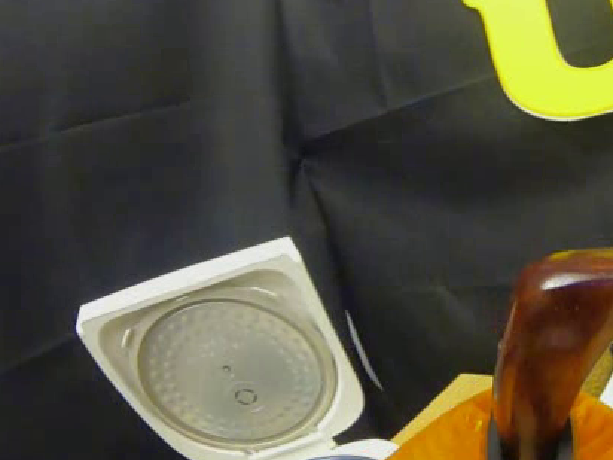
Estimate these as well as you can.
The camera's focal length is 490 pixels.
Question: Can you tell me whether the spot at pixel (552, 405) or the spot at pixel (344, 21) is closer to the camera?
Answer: spot at pixel (552, 405)

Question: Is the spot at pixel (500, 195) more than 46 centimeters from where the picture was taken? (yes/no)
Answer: Yes.

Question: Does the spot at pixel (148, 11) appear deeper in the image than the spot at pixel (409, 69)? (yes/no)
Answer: Yes.

